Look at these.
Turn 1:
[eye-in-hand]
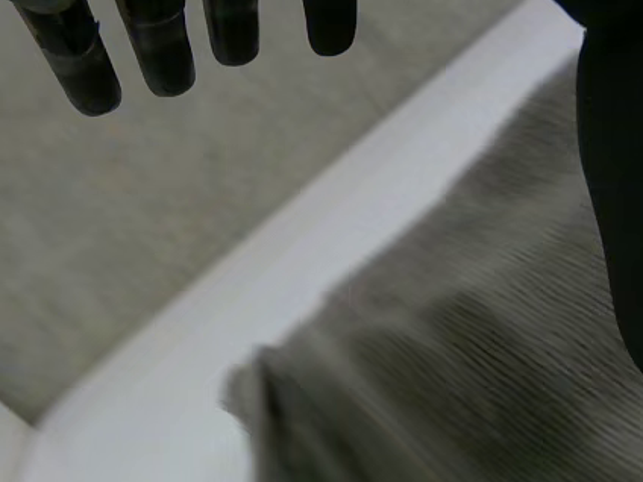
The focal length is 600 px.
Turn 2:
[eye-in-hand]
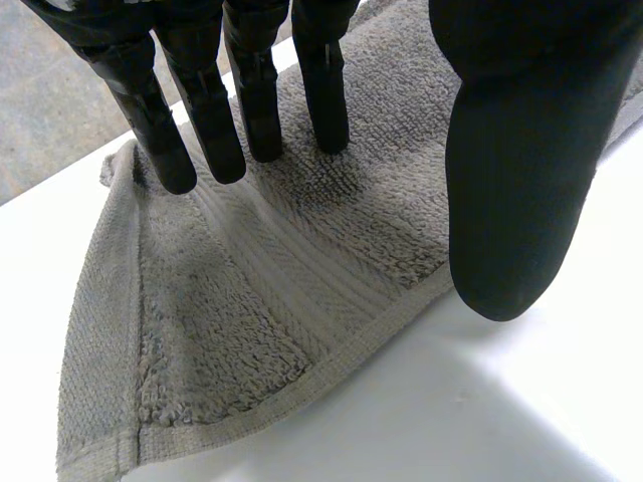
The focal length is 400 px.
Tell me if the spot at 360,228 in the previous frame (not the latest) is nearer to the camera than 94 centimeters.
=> Yes
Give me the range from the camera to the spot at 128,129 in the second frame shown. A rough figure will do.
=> 62 centimeters
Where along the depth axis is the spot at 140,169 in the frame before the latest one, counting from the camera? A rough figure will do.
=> 68 centimeters
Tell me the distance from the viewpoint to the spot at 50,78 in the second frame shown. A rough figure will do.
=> 55 centimeters
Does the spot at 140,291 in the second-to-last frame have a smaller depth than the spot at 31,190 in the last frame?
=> No
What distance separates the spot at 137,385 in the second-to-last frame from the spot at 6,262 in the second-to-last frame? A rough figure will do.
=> 22 centimeters
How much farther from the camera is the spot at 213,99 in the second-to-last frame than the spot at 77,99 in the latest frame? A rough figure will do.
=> 12 centimeters
